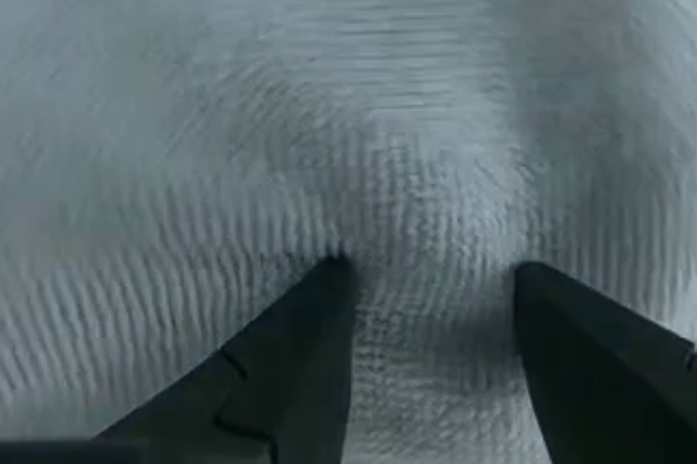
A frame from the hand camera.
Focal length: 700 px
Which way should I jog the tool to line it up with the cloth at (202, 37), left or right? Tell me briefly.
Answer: Left, judging by the image.
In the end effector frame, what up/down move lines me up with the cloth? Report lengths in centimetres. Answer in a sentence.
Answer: The cloth is 4.0 cm up.
